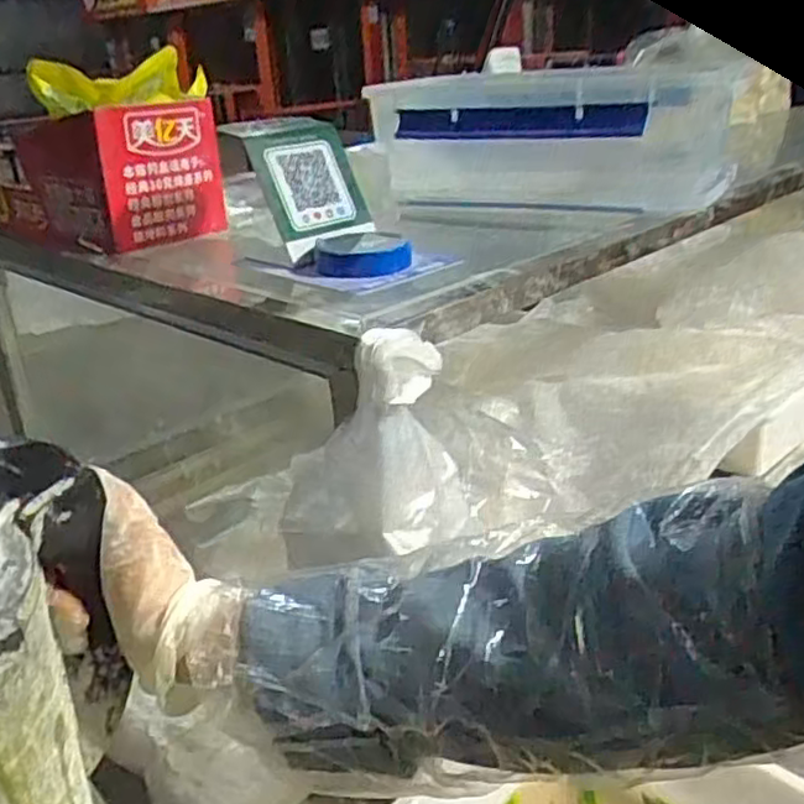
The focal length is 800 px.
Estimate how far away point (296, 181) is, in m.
0.659
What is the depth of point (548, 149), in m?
0.753
